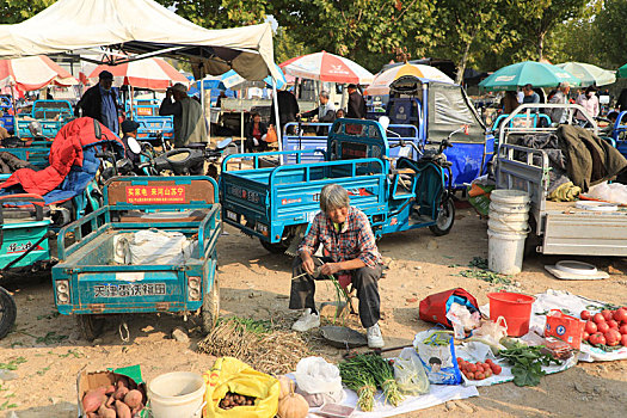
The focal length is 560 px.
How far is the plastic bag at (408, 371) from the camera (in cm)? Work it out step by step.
Endpoints: (403, 349), (420, 395)
Physical size ≈ 36.0 cm
Size in pixels = √((420 − 403)² + (395 − 349)²) = 49 px
Depth = focal length × physical size ÷ size in pixels = 560 × 36.0 ÷ 49 = 411.4 cm
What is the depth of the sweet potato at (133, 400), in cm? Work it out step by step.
Endpoints: (133, 389), (133, 409)
Physical size ≈ 11.9 cm
Size in pixels = 409 − 389 = 20 px
Depth = focal length × physical size ÷ size in pixels = 560 × 11.9 ÷ 20 = 333.2 cm
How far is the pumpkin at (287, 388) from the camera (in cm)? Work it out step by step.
Endpoints: (283, 375), (283, 398)
Physical size ≈ 15.9 cm
Size in pixels = 398 − 375 = 23 px
Depth = focal length × physical size ÷ size in pixels = 560 × 15.9 ÷ 23 = 387.1 cm
